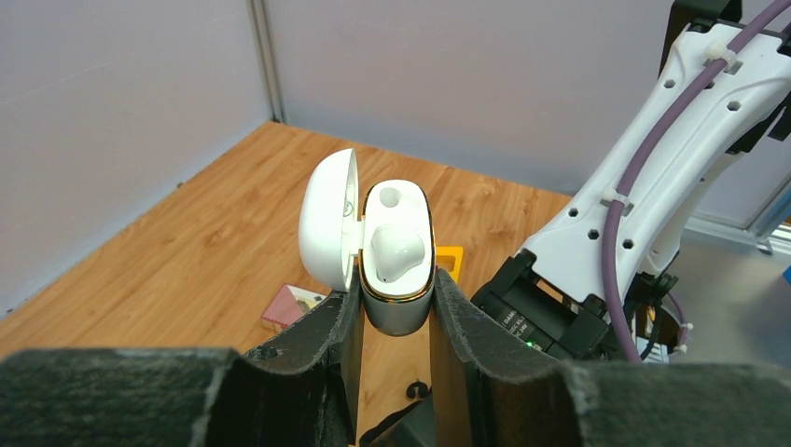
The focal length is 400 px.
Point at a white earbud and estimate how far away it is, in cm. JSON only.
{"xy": [396, 241], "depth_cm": 11.5}
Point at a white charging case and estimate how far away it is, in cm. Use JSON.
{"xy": [339, 239], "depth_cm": 10.6}
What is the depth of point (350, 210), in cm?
12.3
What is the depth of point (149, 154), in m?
0.704
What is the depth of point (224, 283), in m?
0.601
